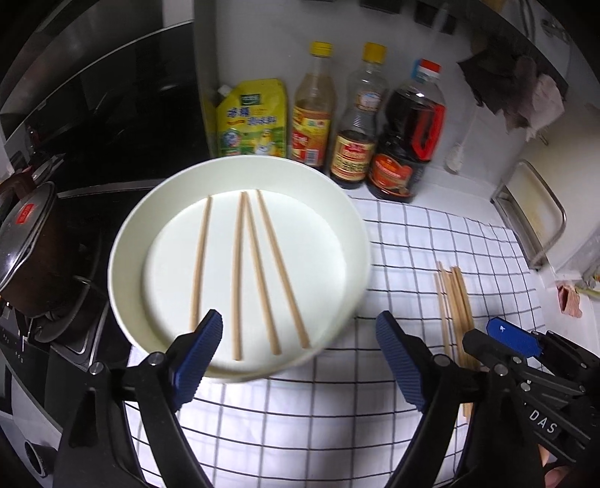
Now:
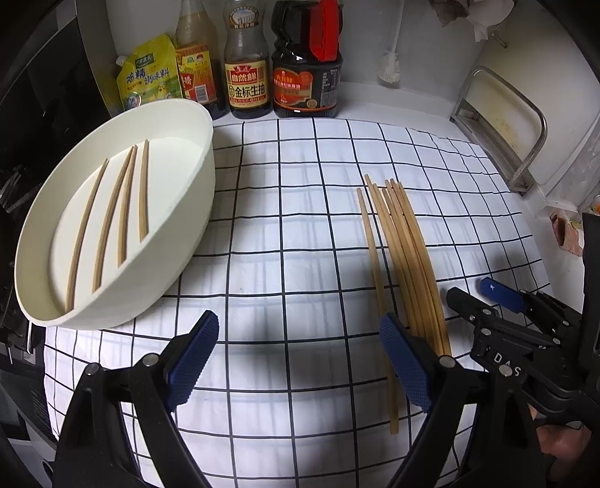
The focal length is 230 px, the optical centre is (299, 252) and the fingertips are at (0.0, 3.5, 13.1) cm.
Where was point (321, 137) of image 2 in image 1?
[409, 224]
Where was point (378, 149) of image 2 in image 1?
[447, 239]
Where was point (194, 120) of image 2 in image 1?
[324, 193]
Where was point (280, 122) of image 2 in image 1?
[380, 204]
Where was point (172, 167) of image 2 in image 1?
[299, 232]
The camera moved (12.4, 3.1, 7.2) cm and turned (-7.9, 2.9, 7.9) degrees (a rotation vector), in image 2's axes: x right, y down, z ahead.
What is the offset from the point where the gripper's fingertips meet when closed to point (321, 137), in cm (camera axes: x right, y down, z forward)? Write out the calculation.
Same point in image 1: (409, 224)
Lens distortion: too large to triangulate
Depth by eye ≈ 26.8 cm
Right of the camera ≈ 2.8 cm
Down from the camera ≈ -14.6 cm
Offset = (right, down, depth) − fingertips = (2.8, -14.6, 26.8) − (0.0, 3.5, 13.1) = (2.8, -18.1, 13.7) cm
Between the fingers? no
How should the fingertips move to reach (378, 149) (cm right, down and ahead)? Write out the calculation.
Same point in image 1: (447, 239)
Lens distortion: too large to triangulate
Depth by eye ≈ 26.4 cm
Right of the camera ≈ 10.3 cm
Down from the camera ≈ -13.2 cm
Offset = (right, down, depth) − fingertips = (10.3, -13.2, 26.4) − (0.0, 3.5, 13.1) = (10.3, -16.7, 13.3) cm
Between the fingers? no
